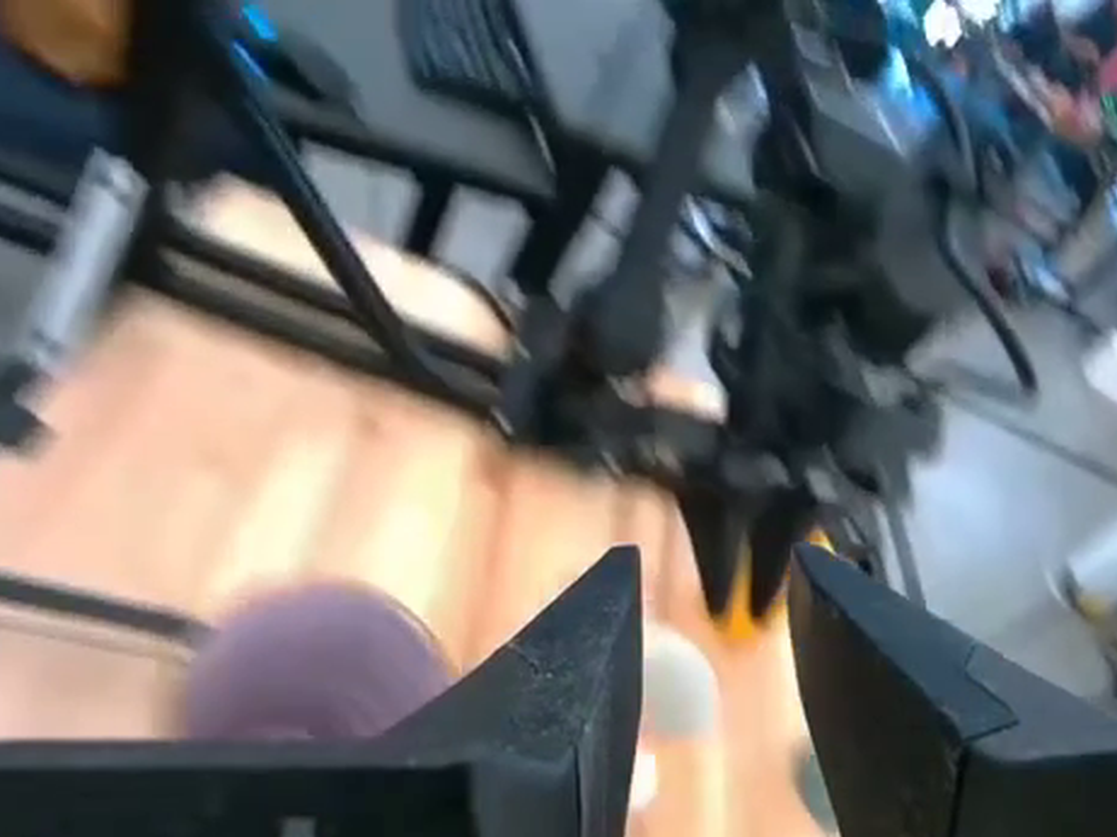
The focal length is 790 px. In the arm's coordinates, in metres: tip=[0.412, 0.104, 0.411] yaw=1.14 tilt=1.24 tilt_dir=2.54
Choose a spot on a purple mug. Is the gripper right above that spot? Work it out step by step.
Purple mug: at (317, 666)
Going straight down, the gripper lands: below the image
Gap right in the image ≈ -0.042 m
Gap up in the image ≈ 0.074 m
Image right, in the arm's axes = (cos(yaw), sin(yaw)) = (cos(1.14), sin(1.14)) = (0.418, 0.909)
Image up, in the arm's axes = (-sin(yaw), cos(yaw)) = (-0.909, 0.418)
Move = gap right × image right + gap up × image up = -0.042 × (0.418, 0.909) + 0.074 × (-0.909, 0.418) = (-0.085, -0.007) m
Target = tip + move = (0.412, 0.104) + (-0.085, -0.007) = (0.327, 0.097) m
Distance to move = √((-0.085)² + (-0.007)²) = 0.085 m
Lined up (within 0.02 m)? 0.085 ≥ 0.02, so no
